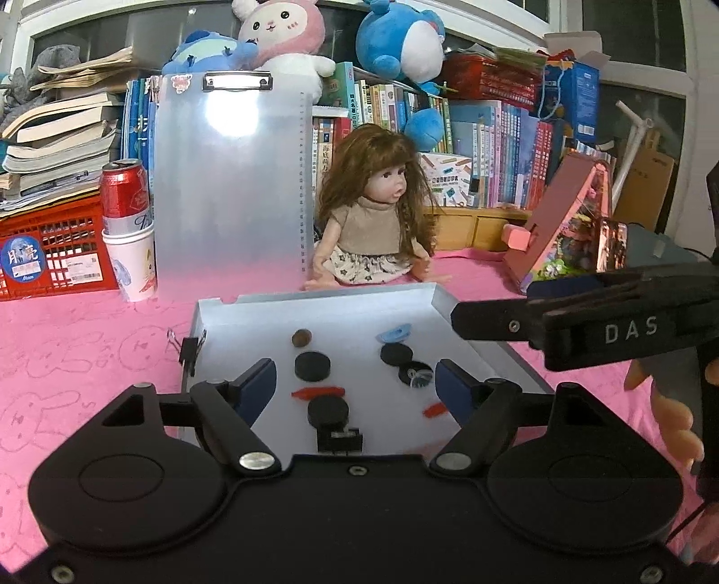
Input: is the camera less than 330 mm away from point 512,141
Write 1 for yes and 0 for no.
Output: 0
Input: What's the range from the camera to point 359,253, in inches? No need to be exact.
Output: Somewhere near 19 in.
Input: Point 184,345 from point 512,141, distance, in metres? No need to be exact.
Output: 0.70 m
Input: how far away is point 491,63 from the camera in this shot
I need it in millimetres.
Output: Roughly 535 mm.
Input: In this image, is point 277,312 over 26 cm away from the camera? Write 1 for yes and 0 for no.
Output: 1
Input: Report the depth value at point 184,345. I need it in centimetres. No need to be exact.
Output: It's about 27 cm away.
